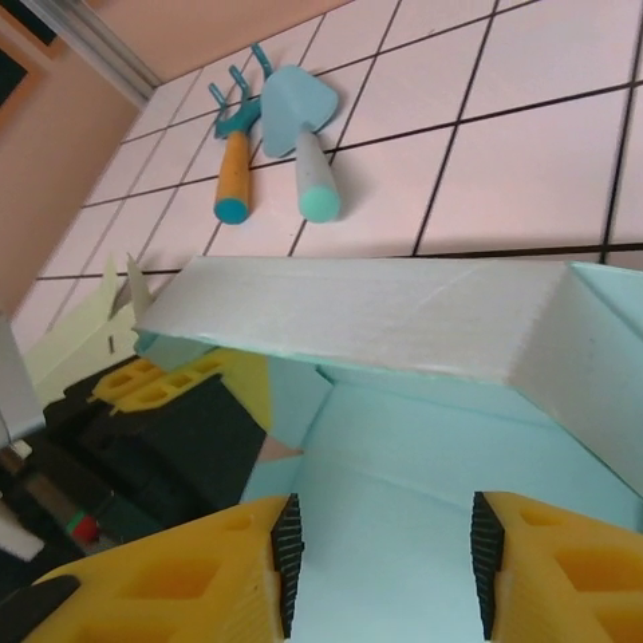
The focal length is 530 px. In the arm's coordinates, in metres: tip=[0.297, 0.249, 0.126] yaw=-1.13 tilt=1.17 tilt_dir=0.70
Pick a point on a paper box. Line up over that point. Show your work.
Paper box: at (599, 391)
Where the gripper would land: (571, 608)
Offset right in the picture ~ 0.036 m
Offset up in the picture ~ 0.033 m
Picture right, in the arm's axes = (cos(yaw), sin(yaw)) = (cos(-1.13), sin(-1.13)) = (0.427, -0.904)
Picture up, in the arm's axes = (-sin(yaw), cos(yaw)) = (0.904, 0.427)
Move = offset right * picture right + offset up * picture up = 0.036 * (0.427, -0.904) + 0.033 * (0.904, 0.427) = (0.045, -0.018) m
Target = tip + move = (0.297, 0.249) + (0.045, -0.018) = (0.342, 0.231) m
Length of the move = sqrt(0.045**2 + (-0.018)**2) = 0.048 m
Already lined up (within 0.02 m)? 0.048 >= 0.02, so no
